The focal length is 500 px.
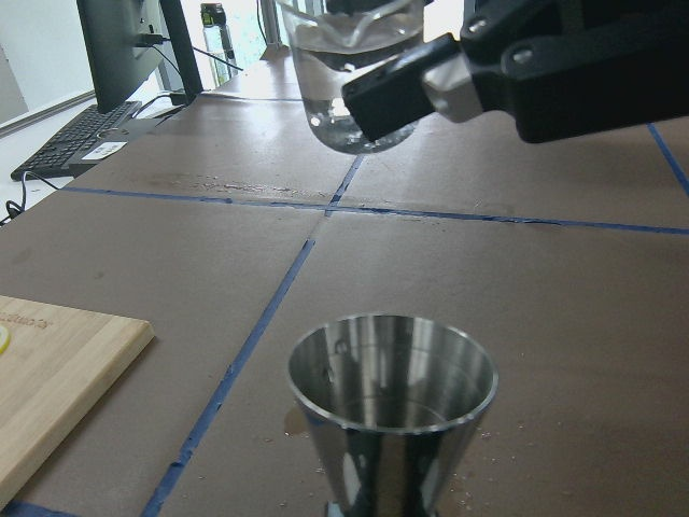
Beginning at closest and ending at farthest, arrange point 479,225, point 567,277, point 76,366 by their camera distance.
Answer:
point 76,366
point 567,277
point 479,225

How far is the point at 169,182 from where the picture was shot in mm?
691

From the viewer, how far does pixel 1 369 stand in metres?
0.384

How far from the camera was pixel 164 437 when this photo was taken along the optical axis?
1.128 feet

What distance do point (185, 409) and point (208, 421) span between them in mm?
22

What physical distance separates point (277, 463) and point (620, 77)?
289mm

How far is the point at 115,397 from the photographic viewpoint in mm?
377

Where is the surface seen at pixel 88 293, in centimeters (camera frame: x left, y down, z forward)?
(25.1, 3.2, 49.0)

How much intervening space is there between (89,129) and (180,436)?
1.028 meters

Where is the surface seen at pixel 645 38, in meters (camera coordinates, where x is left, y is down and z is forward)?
(-0.066, -0.049, 0.110)

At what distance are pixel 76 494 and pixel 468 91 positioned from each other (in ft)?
1.080

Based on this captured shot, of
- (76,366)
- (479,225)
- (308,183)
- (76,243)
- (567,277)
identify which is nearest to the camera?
(76,366)

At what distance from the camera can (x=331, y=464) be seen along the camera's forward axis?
19.3 cm

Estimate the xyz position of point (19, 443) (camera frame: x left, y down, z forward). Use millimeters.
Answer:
(213, 119, 326)

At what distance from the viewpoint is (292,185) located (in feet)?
2.149

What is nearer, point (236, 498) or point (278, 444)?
point (236, 498)

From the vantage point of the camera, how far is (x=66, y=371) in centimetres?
37.8

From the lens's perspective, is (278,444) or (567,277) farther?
(567,277)

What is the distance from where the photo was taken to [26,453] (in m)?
0.320

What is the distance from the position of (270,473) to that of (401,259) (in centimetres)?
24.9

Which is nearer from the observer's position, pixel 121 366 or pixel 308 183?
pixel 121 366

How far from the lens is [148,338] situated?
42.0 centimetres

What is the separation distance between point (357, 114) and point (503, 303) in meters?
0.312
